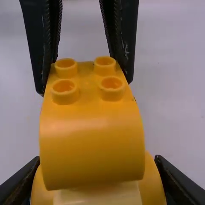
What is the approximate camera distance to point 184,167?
105 mm

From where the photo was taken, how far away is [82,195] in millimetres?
62

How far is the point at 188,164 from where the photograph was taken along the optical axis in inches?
4.18

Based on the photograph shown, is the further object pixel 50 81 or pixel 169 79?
pixel 169 79

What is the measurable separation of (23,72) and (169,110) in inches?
5.94

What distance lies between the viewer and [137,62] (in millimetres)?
185

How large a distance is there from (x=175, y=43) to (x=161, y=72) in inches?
2.59

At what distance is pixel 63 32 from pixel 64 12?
83mm

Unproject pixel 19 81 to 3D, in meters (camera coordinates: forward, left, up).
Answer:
(0.168, 0.085, 0.021)

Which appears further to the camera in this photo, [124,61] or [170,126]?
[170,126]

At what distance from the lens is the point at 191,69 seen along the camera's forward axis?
0.567 feet

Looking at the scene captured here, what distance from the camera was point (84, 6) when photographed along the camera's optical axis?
31.5 centimetres

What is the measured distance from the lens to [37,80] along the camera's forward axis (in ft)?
0.235

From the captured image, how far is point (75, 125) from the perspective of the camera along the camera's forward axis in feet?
0.176

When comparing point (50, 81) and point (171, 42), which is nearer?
point (50, 81)

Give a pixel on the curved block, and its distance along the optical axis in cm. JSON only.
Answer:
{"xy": [92, 141], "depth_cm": 5.3}

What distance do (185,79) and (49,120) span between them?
0.149 m

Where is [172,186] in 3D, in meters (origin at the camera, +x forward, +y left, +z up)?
(0.071, -0.030, -0.036)
